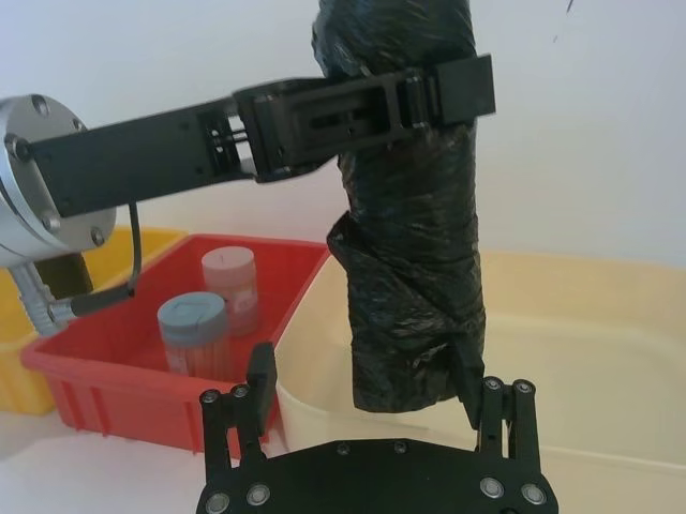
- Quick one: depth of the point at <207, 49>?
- Close to 47.1 centimetres.
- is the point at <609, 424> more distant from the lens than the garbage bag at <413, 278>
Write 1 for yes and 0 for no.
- 1
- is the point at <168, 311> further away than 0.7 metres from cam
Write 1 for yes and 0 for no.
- 0
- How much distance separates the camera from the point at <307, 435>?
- The camera is 22.7 centimetres from the point at <307, 435>.
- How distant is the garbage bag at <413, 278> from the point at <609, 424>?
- About 28.0 centimetres apart.
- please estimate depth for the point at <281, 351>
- 28.9 centimetres or so.
